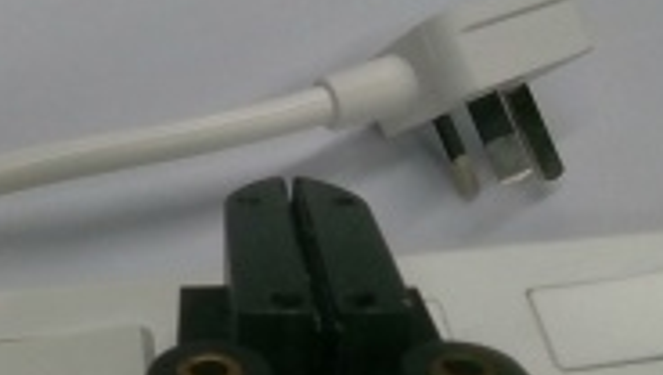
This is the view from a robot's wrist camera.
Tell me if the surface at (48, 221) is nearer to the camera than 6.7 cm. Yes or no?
no
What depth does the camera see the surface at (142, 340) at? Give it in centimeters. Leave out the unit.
11
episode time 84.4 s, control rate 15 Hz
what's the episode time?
84.4 s
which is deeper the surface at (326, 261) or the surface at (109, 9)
surface at (109, 9)
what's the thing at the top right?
a white three-pin plug
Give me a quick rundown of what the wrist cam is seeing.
A white three-pin mains plug with its cable lies on a pale surface, with the cable running off to the left. The black gripper jaws come up from the bottom edge, nearly closed and with nothing visibly held. Behind the jaws there's a white object with rounded rectangular outlines, and the image is a bit blurry.
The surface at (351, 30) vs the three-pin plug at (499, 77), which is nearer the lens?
three-pin plug at (499, 77)
